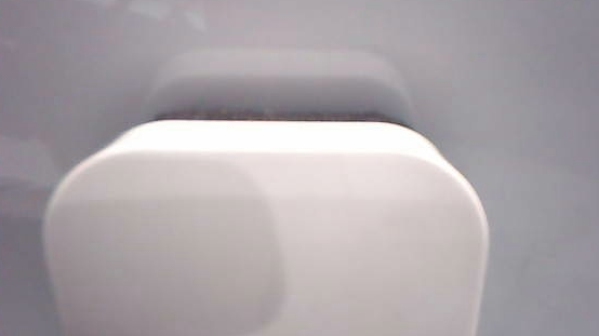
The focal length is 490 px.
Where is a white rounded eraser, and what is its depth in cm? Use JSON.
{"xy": [270, 303], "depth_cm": 6.9}
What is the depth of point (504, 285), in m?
0.114
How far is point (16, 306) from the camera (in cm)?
10.2
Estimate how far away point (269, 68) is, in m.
0.085
